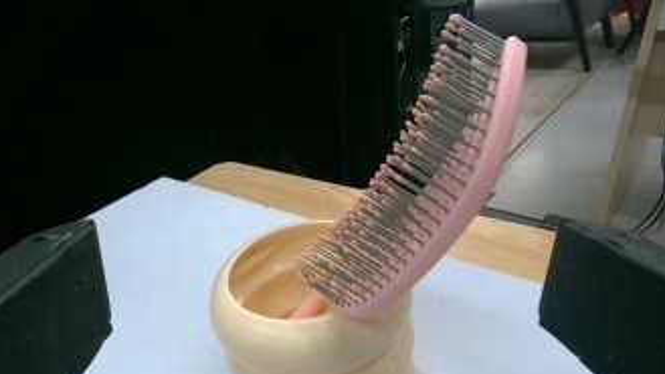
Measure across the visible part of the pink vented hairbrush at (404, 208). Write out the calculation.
True size ~ 11.0 cm
Edges: (339, 313), (513, 37)
Size in pixels = sqrt((513 - 339)**2 + (313 - 37)**2) = 326 px
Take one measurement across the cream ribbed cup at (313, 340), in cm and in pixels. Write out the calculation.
True size ~ 9.8 cm
Edges: (231, 373), (408, 304)
Size in pixels = sqrt((408 - 231)**2 + (373 - 304)**2) = 190 px
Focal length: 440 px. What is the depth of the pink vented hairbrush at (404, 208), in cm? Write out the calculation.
Depth = focal length * true size / size in pixels = 440 * 11.0 / 326 = 14.8 cm
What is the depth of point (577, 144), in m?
1.912
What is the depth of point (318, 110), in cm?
135.4
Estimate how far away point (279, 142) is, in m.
1.496
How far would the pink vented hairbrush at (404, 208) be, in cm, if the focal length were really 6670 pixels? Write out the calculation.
Depth = focal length * true size / size in pixels = 6670 * 11.0 / 326 = 225.1 cm
